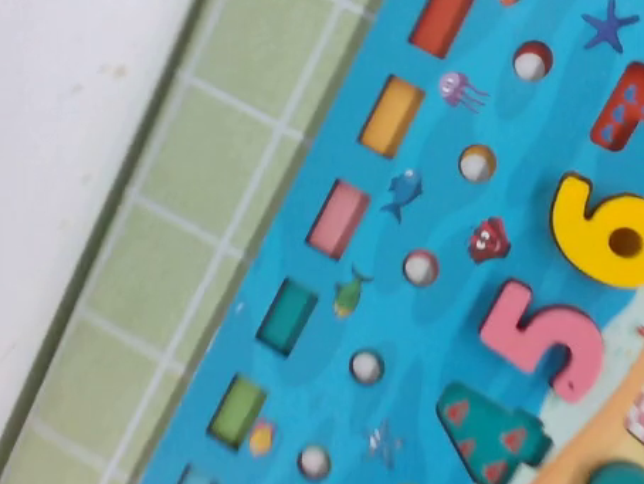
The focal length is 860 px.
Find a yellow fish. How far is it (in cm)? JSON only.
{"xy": [263, 433], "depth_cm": 31.2}
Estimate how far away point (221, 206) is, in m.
0.318
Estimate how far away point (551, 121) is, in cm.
27.3
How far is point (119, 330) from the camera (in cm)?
33.1
